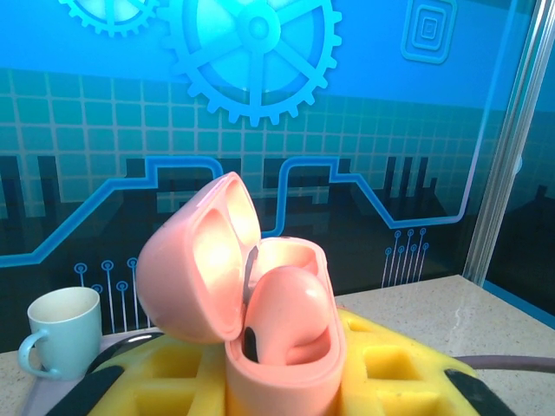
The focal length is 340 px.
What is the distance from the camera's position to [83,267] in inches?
20.12

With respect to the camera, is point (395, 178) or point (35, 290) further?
point (395, 178)

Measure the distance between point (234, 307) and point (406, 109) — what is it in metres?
0.677

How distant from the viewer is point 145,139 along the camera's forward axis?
1.617 ft

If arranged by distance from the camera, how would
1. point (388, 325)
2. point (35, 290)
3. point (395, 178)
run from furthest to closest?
point (395, 178) → point (388, 325) → point (35, 290)

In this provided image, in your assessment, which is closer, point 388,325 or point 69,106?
point 69,106

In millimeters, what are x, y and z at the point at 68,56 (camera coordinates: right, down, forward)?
(-269, -193, 428)

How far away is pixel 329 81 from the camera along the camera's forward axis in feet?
1.890

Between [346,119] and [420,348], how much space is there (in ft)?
1.909

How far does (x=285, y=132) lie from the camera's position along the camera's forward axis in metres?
0.573

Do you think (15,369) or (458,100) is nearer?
(15,369)

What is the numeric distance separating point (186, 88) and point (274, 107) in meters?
0.141

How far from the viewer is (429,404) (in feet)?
0.181

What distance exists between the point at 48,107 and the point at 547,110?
910 millimetres

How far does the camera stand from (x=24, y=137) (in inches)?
17.15

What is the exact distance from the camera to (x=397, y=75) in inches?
24.53

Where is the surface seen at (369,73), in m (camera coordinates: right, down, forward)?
(0.165, -0.240, 0.600)

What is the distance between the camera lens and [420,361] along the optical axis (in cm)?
6.3

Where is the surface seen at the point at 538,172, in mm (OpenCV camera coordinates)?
(565, -75, 722)

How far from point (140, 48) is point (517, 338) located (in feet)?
2.613

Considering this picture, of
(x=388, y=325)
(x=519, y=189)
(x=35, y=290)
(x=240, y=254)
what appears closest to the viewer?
(x=240, y=254)

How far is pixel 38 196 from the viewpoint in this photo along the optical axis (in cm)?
46.1

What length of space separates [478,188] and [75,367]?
2.845 ft
